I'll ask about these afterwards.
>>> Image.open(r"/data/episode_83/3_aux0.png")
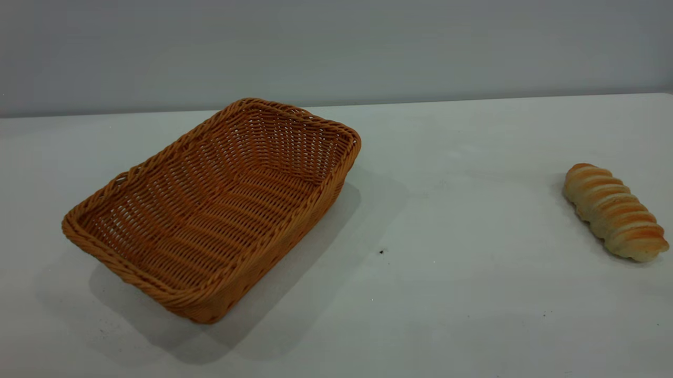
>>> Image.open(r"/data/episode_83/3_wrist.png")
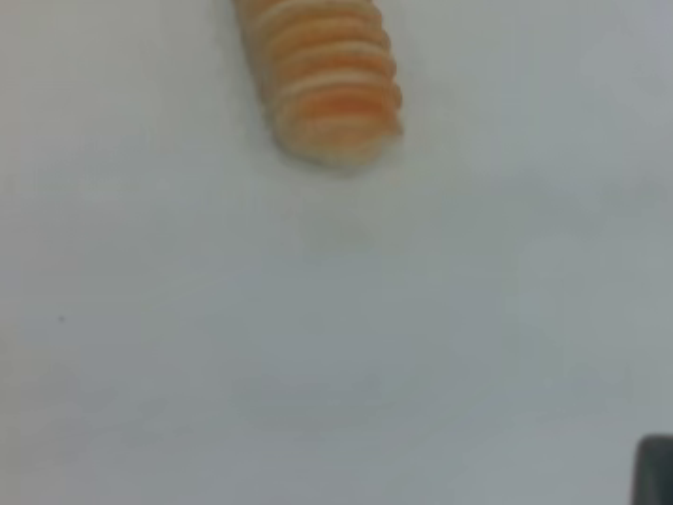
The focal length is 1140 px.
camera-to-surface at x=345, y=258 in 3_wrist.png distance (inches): 19.3
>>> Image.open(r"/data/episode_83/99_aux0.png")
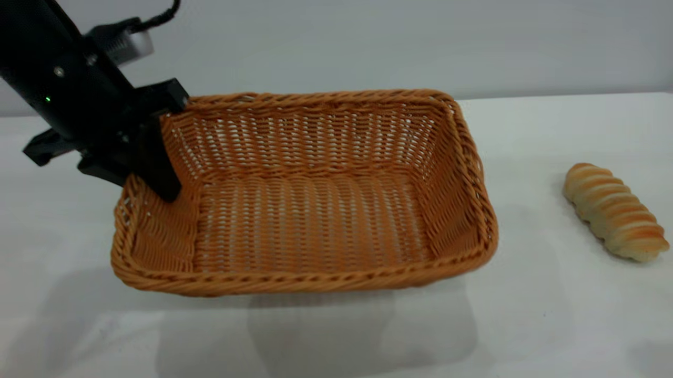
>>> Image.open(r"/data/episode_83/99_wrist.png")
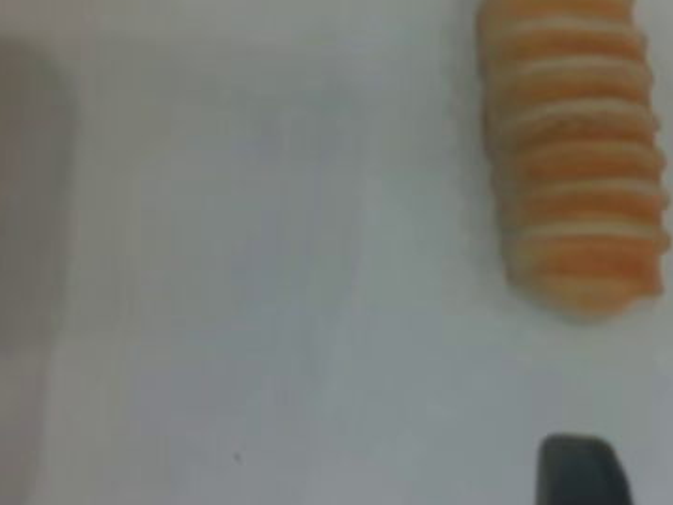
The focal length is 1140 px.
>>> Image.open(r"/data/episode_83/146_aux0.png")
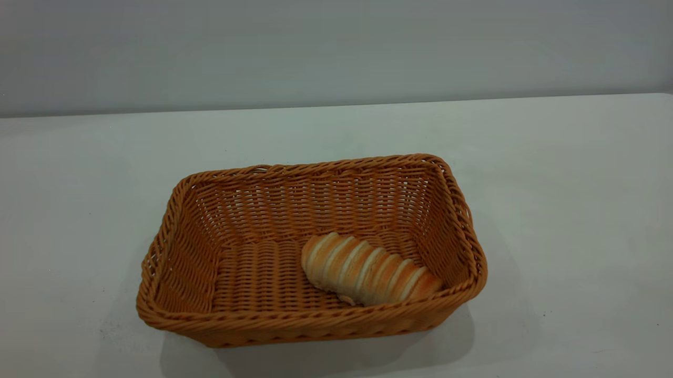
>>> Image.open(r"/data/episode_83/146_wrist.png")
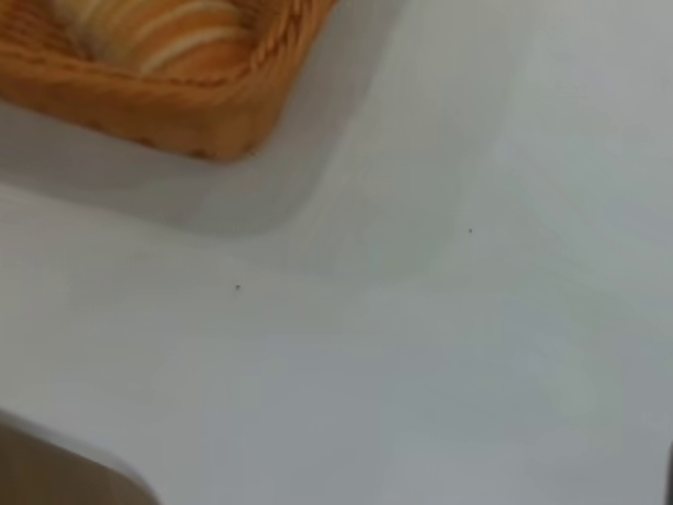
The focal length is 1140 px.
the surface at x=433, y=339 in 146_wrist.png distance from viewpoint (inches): 18.3
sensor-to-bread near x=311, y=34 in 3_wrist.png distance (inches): 19.6
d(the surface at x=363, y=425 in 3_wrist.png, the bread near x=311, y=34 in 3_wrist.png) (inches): 6.7
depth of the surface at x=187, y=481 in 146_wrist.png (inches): 17.2
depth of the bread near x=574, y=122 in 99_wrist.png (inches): 16.0
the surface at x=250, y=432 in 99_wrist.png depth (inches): 16.2
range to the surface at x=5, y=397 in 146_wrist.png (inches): 17.8
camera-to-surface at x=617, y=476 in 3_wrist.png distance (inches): 17.4
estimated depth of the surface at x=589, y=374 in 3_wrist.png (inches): 18.2
